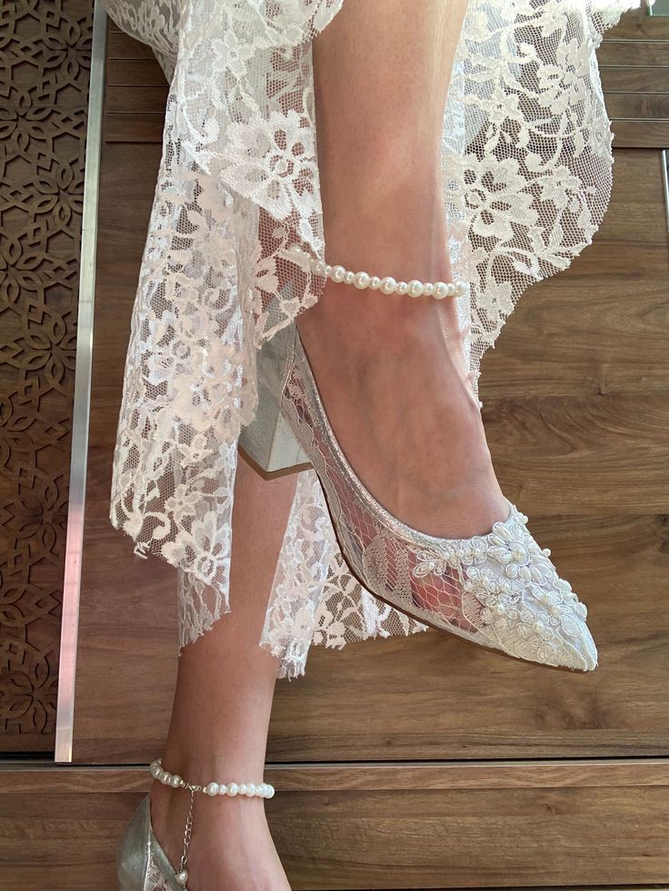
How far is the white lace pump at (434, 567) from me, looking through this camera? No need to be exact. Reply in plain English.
Around 0.57 meters.
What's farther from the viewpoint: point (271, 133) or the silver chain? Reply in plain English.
The silver chain.
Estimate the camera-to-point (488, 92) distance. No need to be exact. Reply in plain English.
0.73 meters.
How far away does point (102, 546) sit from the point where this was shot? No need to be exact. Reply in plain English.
Somewhere near 0.91 meters.
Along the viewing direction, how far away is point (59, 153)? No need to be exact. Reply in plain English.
Estimated at 1.01 meters.
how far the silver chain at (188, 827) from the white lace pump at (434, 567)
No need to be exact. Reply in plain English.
Best guess: 0.25 meters.
